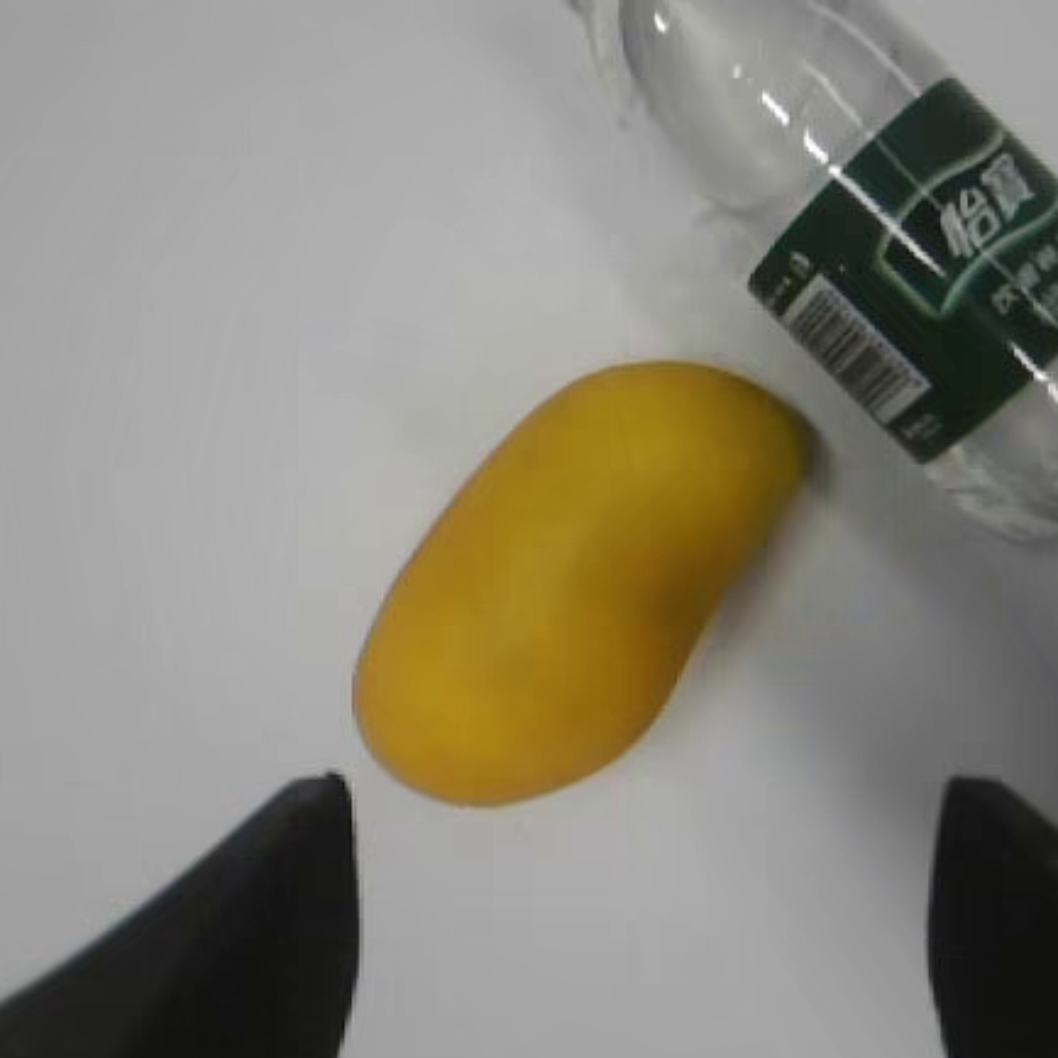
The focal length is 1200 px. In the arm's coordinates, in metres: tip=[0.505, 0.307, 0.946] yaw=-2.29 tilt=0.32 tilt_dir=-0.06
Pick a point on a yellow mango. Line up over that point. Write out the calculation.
Yellow mango: pixel (538, 629)
Spot straight below the gripper: (767, 606)
Error right in the image: about -0.042 m
Error up in the image: about 0.003 m
Image right, in the arm's axes = (cos(yaw), sin(yaw)) = (cos(-2.29), sin(-2.29)) = (-0.659, -0.752)
Image up, in the arm's axes = (-sin(yaw), cos(yaw)) = (0.752, -0.659)
Move = error right * image right + error up * image up = -0.042 * (-0.659, -0.752) + 0.003 * (0.752, -0.659) = (0.030, 0.030) m
New position = tip + move = (0.505, 0.307) + (0.030, 0.030) = (0.535, 0.337) m
Distance to move = sqrt(0.030^2 + 0.030^2) = 0.042 m
Lined up already (within 0.02 m)? 0.042 >= 0.02, so no
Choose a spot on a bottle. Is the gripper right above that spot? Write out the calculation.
Bottle: pixel (956, 287)
Spot straight below the gripper: (767, 606)
Error right in the image: about 0.037 m
Error up in the image: about 0.071 m
Image right, in the arm's axes = (cos(yaw), sin(yaw)) = (cos(-2.29), sin(-2.29)) = (-0.659, -0.752)
Image up, in the arm's axes = (-sin(yaw), cos(yaw)) = (0.752, -0.659)
Move = error right * image right + error up * image up = 0.037 * (-0.659, -0.752) + 0.071 * (0.752, -0.659) = (0.029, -0.075) m
New position = tip + move = (0.505, 0.307) + (0.029, -0.075) = (0.534, 0.232) m
Distance to move = sqrt(0.029^2 + (-0.075)^2) = 0.080 m
Lined up (within 0.02 m)? 0.080 >= 0.02, so no
